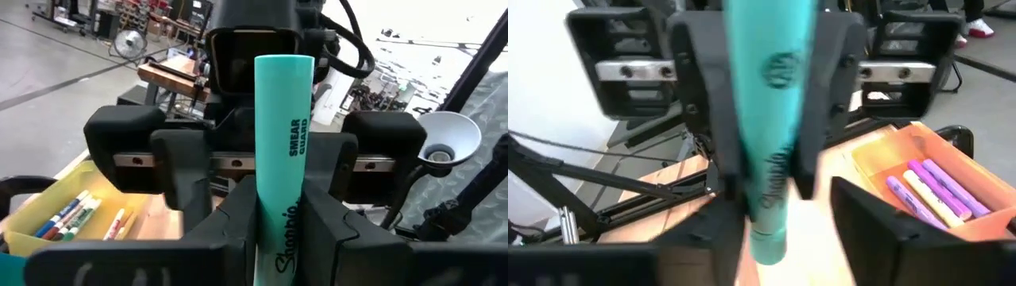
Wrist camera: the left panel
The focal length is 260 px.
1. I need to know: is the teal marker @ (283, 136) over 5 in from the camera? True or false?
false
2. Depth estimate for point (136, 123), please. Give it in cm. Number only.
14.3
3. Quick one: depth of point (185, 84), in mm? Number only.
1606
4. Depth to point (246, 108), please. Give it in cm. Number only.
15.4
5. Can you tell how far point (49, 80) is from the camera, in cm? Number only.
291.8
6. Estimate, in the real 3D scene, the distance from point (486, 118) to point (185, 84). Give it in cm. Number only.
234.7
